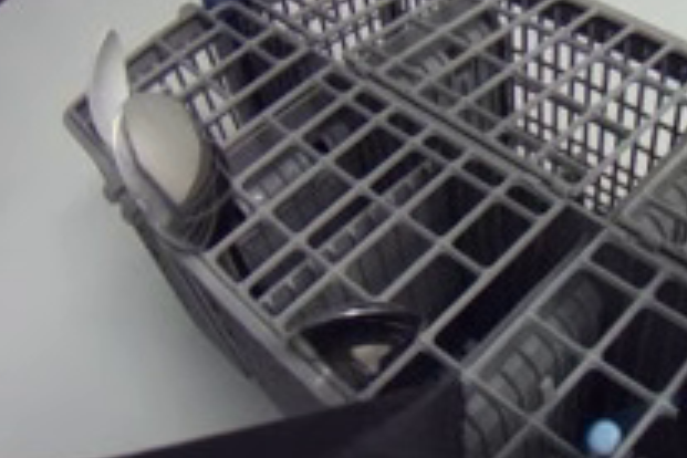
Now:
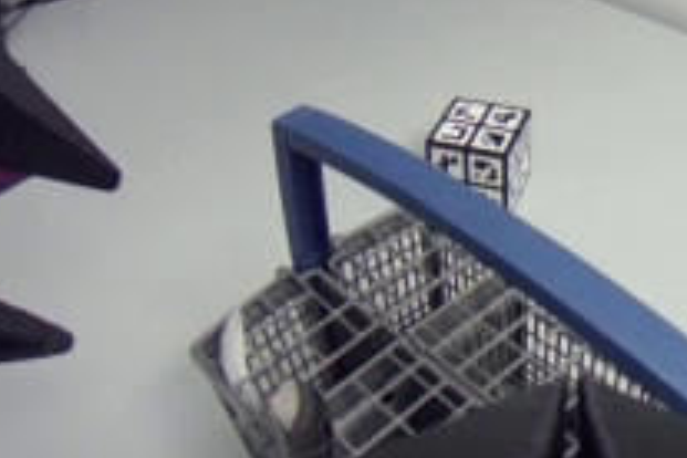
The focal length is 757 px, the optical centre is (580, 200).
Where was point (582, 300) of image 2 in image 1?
out of view
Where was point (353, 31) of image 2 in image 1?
out of view
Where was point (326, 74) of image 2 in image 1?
out of view
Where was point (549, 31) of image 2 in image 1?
out of view
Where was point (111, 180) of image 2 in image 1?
out of view
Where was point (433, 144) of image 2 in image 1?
out of view
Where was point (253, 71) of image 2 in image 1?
out of view
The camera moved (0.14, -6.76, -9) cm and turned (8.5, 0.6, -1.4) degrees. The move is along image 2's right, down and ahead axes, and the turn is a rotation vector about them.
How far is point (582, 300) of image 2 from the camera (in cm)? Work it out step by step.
In image 1: out of view, so can't triangulate
Depth by eye ≈ 20.0 cm
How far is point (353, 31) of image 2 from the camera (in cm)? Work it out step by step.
In image 1: out of view, so can't triangulate
Depth by eye ≈ 76.0 cm
